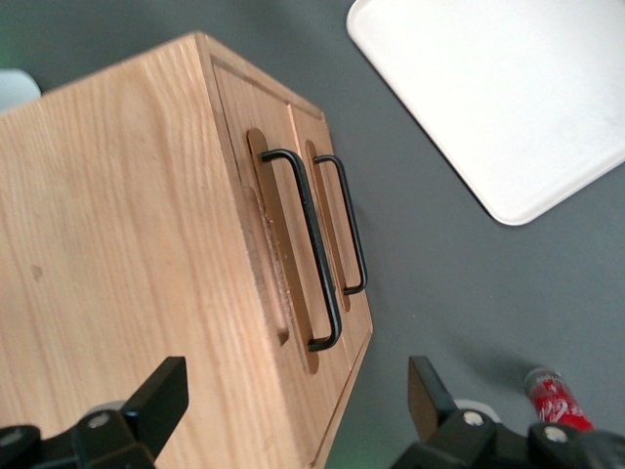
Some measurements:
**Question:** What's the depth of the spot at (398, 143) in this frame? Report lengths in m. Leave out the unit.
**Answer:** 0.534

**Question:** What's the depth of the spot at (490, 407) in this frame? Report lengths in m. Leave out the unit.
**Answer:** 0.550

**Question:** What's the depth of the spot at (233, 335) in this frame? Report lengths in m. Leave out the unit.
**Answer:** 0.249

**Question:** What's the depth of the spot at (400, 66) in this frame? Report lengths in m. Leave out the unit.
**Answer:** 0.518

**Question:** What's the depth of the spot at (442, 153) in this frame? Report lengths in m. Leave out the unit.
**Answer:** 0.523

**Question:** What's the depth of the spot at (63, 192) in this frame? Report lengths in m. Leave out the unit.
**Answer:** 0.279

